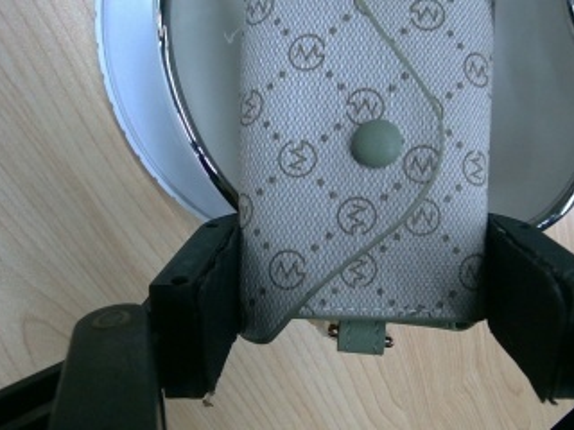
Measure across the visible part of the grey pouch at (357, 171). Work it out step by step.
Physical span ≈ 5.3 cm
Opposite edges: (243, 171), (487, 171)
Span in pixels = 487 - 243 = 244 px
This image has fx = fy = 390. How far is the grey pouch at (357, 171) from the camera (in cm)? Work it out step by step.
Distance from the camera = focal length * physical span / span in pixels = 390 * 5.3 / 244 = 8.5 cm
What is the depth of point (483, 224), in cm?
8.6
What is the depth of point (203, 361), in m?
0.07
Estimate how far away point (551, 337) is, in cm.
6.9
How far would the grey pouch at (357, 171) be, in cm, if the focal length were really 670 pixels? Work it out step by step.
Distance from the camera = focal length * physical span / span in pixels = 670 * 5.3 / 244 = 14.6 cm
